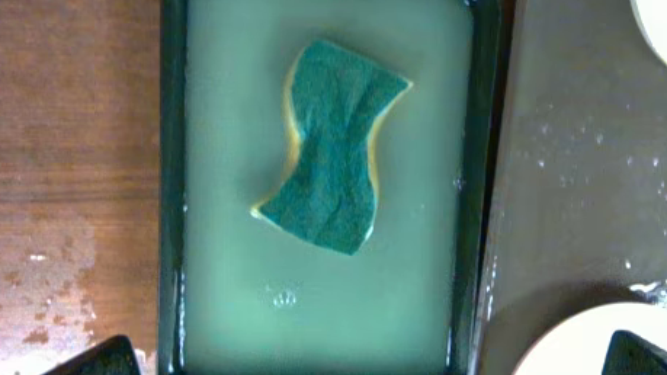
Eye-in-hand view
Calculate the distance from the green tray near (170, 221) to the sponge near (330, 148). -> Roughly 10.7 cm.
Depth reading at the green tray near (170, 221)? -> Roughly 29.5 cm.
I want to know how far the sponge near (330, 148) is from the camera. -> Roughly 30.6 cm.
